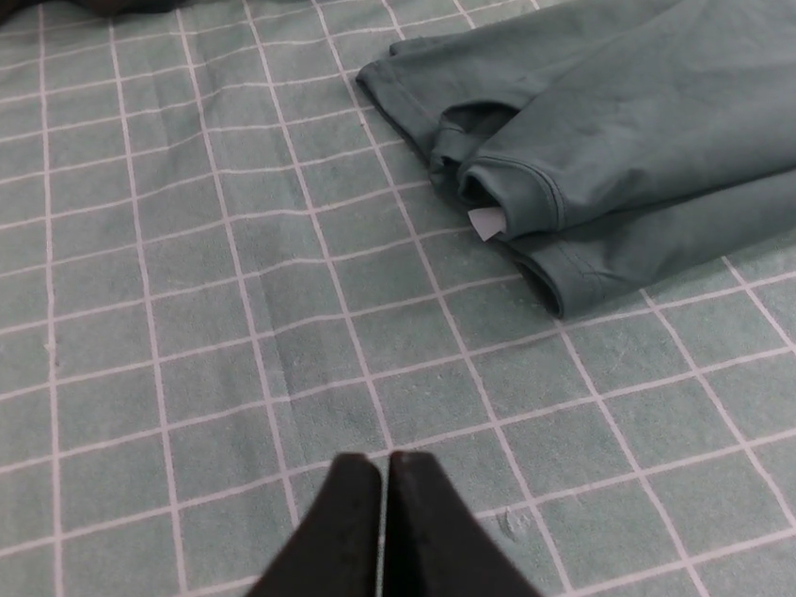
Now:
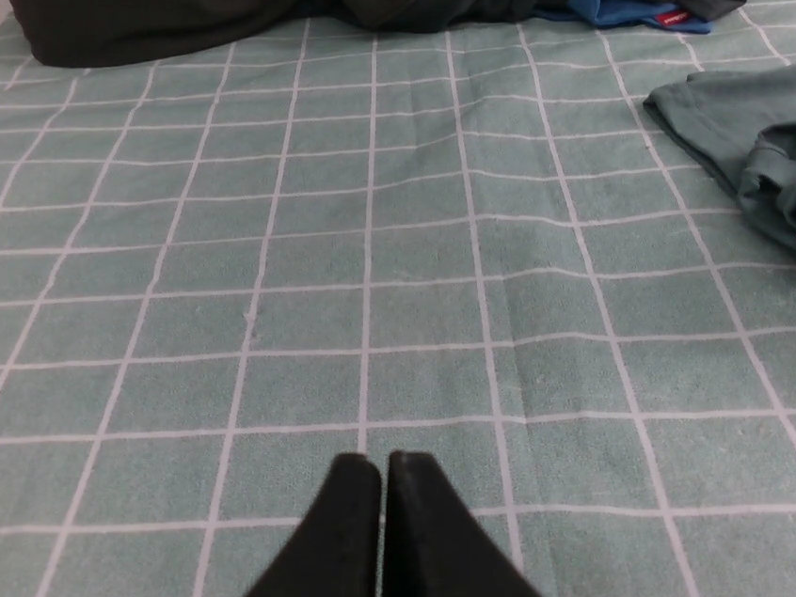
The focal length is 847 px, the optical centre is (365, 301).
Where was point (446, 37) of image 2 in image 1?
[178, 16]
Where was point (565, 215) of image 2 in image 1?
[302, 203]
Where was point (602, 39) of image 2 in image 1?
[317, 8]
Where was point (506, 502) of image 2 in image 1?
[281, 469]
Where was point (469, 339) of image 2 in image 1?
[239, 335]
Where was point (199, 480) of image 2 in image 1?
[39, 503]
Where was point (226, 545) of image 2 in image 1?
[73, 552]
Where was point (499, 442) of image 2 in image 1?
[271, 421]
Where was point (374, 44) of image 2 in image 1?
[111, 31]
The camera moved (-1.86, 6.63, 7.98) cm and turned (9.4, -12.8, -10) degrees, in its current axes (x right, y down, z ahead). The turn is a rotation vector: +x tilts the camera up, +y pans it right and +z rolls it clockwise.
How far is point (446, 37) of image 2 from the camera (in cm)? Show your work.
Match in image 1: (178, 16)
Lens distortion: small
With the camera's turn undone = (178, 16) rotated by (-9.4, 12.8, 10) degrees = (411, 157)
Parallax in y = 157 - 37 = 120 px
Pixels from centre = 157 - 301 = -144 px
Depth = (focal length · move down - pixels from centre · move ahead) / parallax = (847 · 6.63 - (-144) · 7.98) / 120 = (5615.61 - (-1149.12)) / 120 = 6764.73 / 120 = 56.4 cm
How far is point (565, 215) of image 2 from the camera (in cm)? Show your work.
Match in image 1: (302, 203)
Lens distortion: small
With the camera's turn undone = (302, 203) rotated by (-9.4, 12.8, 10) degrees = (497, 349)
Parallax in y = 349 - 215 = 134 px
Pixels from centre = 349 - 301 = 48 px
Depth = (focal length · move down - pixels from centre · move ahead) / parallax = (847 · 6.63 - 48 · 7.98) / 134 = (5615.61 - 383.04) / 134 = 5232.57 / 134 = 39.0 cm
